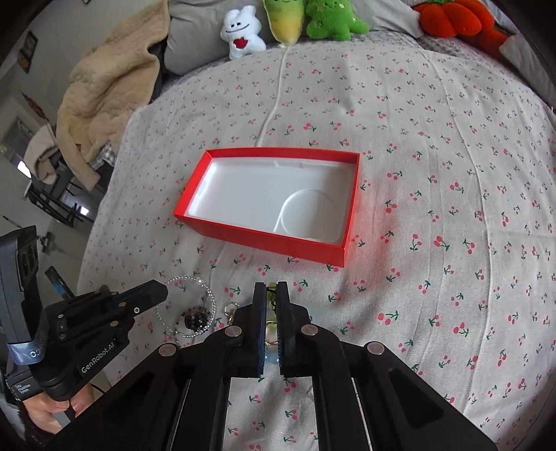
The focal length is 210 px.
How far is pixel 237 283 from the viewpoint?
222 mm

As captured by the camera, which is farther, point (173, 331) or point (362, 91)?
point (362, 91)

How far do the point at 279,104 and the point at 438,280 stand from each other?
350 mm

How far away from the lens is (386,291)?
0.165 m

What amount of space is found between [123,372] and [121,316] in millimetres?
220

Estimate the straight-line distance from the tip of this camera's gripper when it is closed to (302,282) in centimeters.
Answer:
7.7

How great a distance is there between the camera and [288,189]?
210mm

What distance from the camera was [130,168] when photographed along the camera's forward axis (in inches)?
20.47

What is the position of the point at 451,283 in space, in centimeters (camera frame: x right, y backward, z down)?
(16.6, -14.2, 4.6)

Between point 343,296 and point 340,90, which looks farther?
point 340,90

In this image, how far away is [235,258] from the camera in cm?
23.4

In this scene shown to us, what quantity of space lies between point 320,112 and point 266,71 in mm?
186

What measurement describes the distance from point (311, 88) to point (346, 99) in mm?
74

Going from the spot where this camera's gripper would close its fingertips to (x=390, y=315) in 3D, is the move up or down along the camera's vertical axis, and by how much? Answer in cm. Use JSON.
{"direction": "down", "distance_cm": 3.4}

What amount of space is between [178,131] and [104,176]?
956 mm

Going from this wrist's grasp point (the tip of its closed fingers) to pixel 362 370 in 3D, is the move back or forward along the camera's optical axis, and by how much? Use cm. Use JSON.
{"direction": "back", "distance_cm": 7.2}

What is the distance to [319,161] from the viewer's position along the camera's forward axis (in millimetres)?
200

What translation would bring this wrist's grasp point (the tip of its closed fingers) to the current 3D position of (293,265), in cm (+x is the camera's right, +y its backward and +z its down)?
(2.0, -8.1, -0.6)

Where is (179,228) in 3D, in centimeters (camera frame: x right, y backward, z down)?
(-12.8, -27.7, -0.8)

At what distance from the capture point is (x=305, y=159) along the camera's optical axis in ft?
0.676

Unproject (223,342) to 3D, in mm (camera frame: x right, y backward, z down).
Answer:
(-18, -68, 39)

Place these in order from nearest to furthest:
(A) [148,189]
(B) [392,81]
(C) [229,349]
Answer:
(C) [229,349]
(B) [392,81]
(A) [148,189]

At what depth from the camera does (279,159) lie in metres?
0.217

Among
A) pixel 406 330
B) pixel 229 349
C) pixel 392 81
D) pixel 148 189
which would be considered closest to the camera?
pixel 229 349

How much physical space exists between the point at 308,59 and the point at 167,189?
0.365m

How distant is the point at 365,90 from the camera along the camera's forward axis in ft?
0.842

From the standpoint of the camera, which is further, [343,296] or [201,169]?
[201,169]
